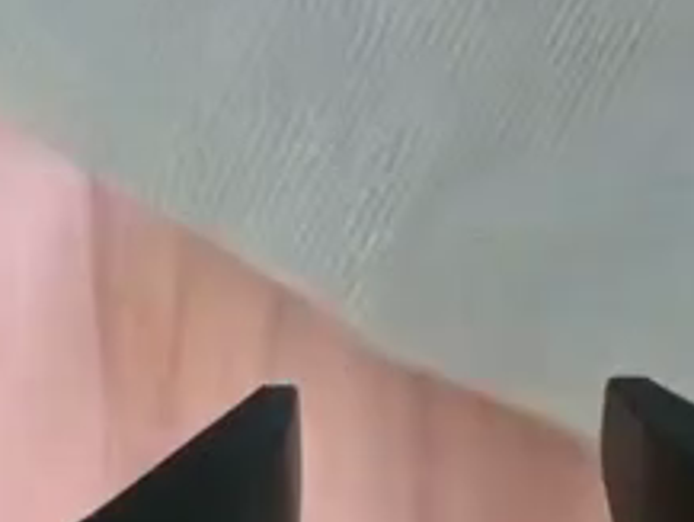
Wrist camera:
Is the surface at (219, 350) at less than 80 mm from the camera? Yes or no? No
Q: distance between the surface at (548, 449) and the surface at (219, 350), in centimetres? About 5.8 cm
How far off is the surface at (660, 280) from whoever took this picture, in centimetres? About 17.1 cm
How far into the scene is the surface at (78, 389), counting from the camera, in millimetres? About 173 mm
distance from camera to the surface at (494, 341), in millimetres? About 172 mm
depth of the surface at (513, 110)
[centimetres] About 16.7 cm
